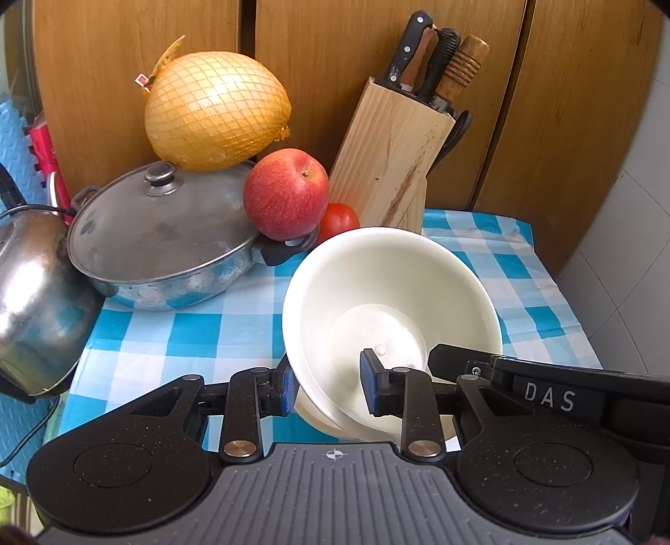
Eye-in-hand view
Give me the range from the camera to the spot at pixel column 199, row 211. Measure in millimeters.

I'd say 296 mm.

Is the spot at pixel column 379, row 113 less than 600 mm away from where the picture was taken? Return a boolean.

True

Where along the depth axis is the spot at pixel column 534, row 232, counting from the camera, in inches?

Close to 22.9 in.

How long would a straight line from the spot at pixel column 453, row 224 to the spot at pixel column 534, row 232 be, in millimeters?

It comes to 247 mm.

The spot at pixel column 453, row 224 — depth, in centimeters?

Approximately 50.7 cm.

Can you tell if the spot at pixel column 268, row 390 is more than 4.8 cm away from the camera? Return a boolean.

True

